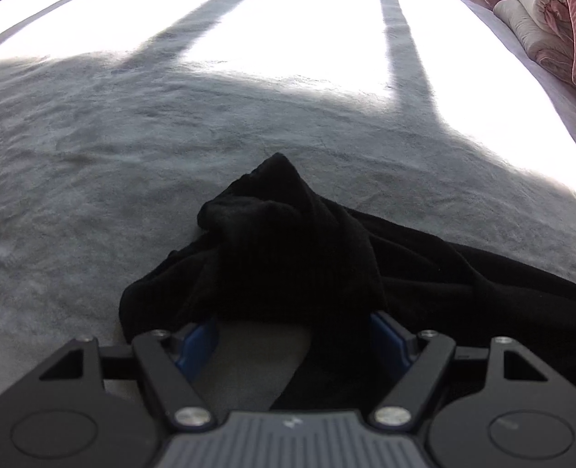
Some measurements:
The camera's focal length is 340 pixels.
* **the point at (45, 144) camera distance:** 22 centimetres
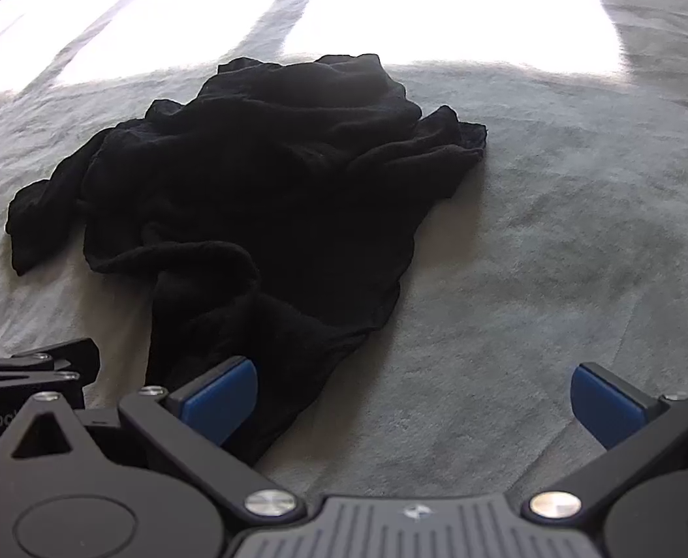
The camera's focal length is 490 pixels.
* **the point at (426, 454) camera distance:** 20 centimetres
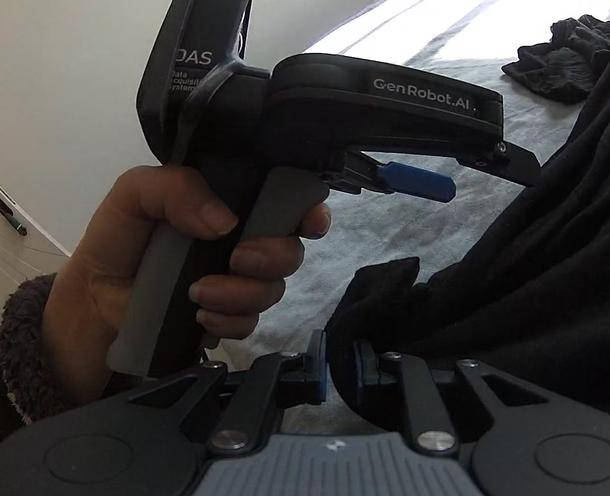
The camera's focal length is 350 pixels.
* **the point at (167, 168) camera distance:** 13 centimetres
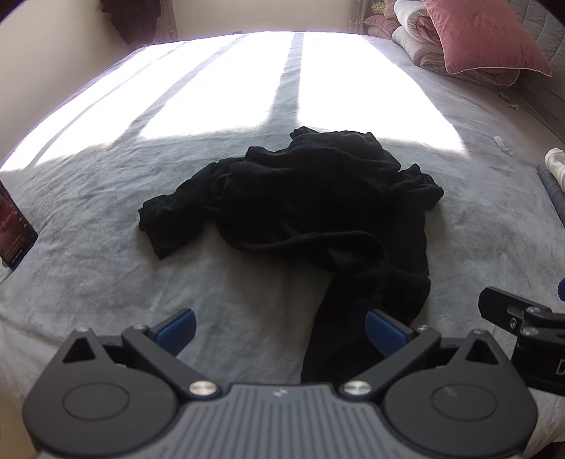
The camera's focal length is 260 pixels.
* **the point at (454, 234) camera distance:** 25 centimetres
